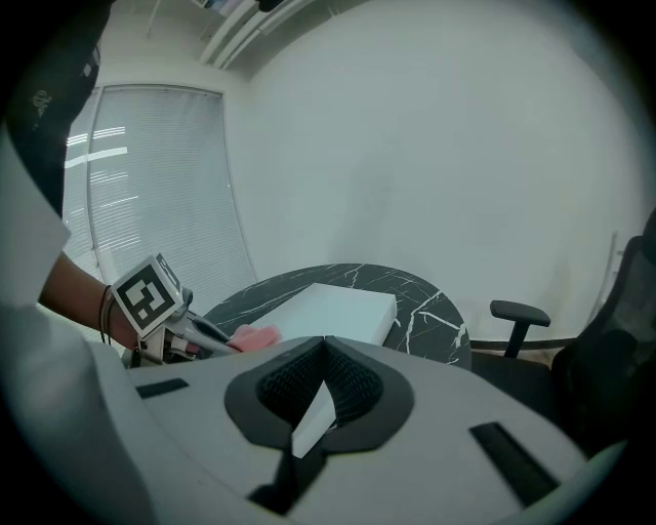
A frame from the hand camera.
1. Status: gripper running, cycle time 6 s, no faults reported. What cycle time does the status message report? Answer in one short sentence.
The reported cycle time is 6 s.
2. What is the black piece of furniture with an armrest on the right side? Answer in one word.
Chair
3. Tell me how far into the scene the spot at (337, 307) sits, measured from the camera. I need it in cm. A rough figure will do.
33
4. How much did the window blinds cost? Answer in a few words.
Can't tell from the photo.
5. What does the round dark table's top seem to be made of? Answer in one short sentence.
It seems to be made of black marble or a marble-look material with white veins.
